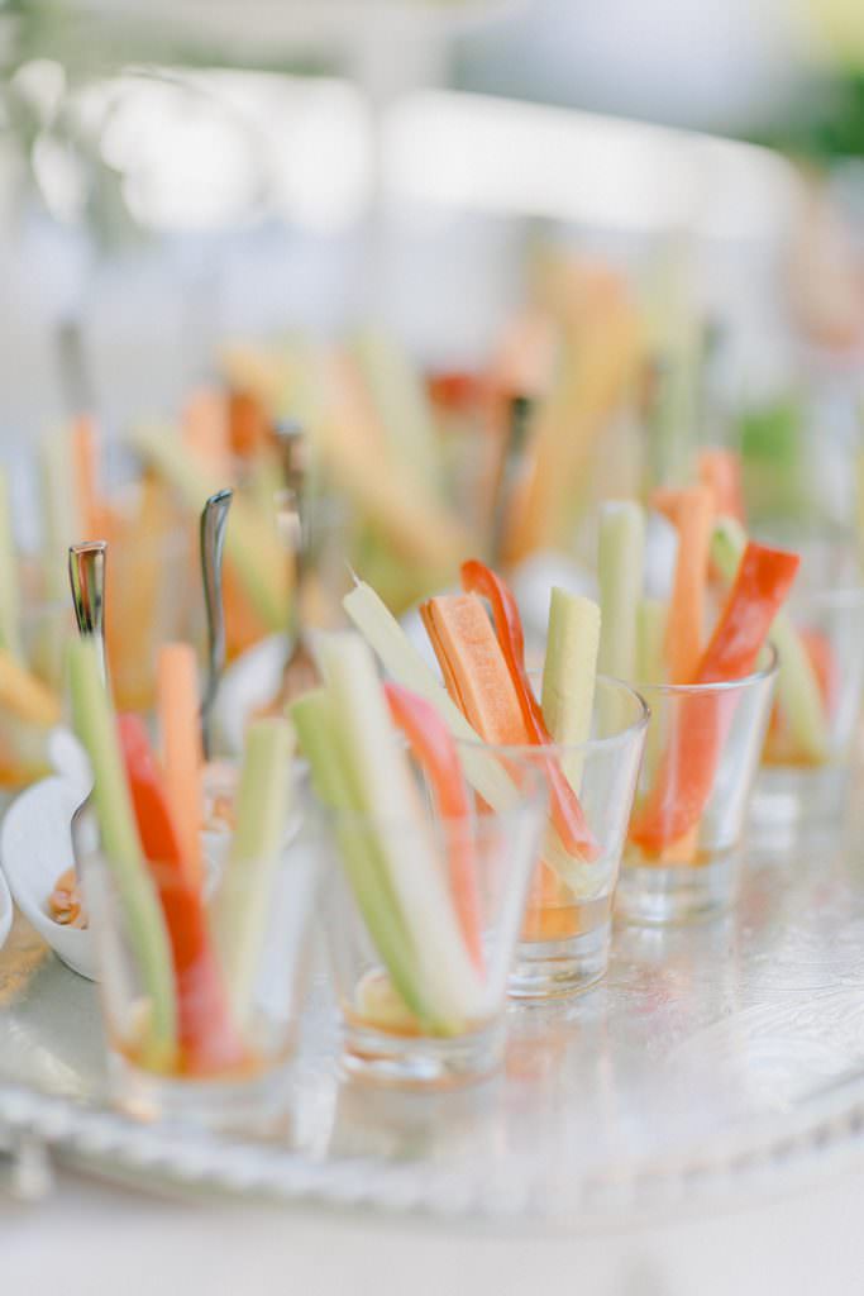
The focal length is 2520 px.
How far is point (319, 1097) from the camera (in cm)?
53.9
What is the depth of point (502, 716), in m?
0.573
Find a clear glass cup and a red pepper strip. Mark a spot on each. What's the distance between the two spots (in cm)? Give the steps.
Clear glass cup: at (210, 977), depth ≈ 51.7 cm
Red pepper strip: at (180, 915), depth ≈ 51.6 cm
Difference across the image ≈ 1.4 cm
Depth difference = 51.7 - 51.6 = 0.1 cm
Total distance = √(difference across the image² + depth difference²) = √(1.4² + 0.1²) = 1.4 cm
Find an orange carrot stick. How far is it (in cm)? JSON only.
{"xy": [180, 747], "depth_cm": 54.9}
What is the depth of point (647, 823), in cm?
62.1
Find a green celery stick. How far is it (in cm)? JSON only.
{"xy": [123, 846], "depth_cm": 52.4}
